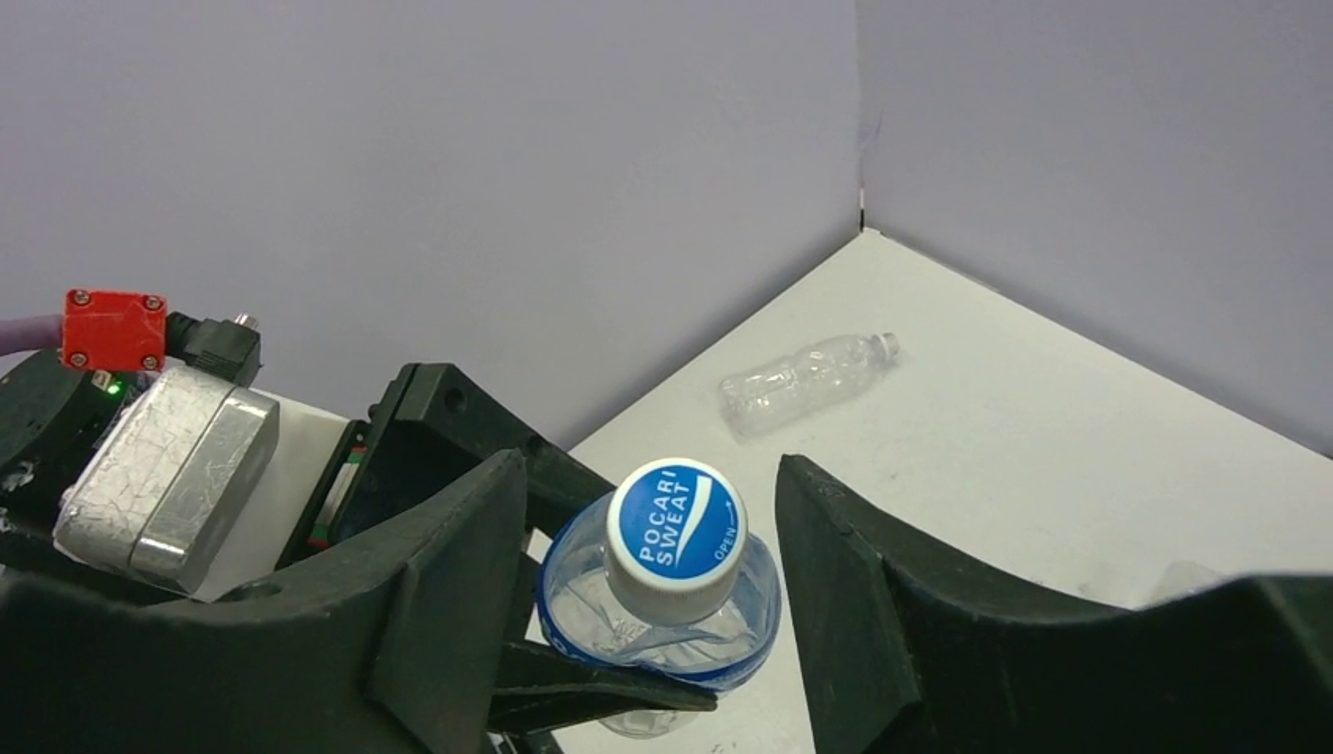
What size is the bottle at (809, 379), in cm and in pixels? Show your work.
Actual span ≈ 21.7 cm
Endpoints: (722, 413), (898, 346)
Apparent span = sqrt((898 - 722)^2 + (413 - 346)^2) = 188 px
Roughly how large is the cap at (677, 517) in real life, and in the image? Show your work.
Actual span ≈ 3.7 cm
Endpoints: (677, 459), (677, 624)
Apparent span = 624 - 459 = 165 px
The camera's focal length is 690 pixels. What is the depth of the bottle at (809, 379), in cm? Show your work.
Depth = focal length * actual span / apparent span = 690 * 21.7 / 188 = 79.6 cm
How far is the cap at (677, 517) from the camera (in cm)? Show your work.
Depth = focal length * actual span / apparent span = 690 * 3.7 / 165 = 15.5 cm
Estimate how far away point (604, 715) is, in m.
0.22
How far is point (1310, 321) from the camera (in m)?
0.57
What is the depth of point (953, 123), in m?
0.74
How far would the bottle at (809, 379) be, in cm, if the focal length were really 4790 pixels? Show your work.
Depth = focal length * actual span / apparent span = 4790 * 21.7 / 188 = 552.9 cm
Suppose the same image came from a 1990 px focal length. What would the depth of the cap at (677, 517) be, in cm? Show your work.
Depth = focal length * actual span / apparent span = 1990 * 3.7 / 165 = 44.6 cm
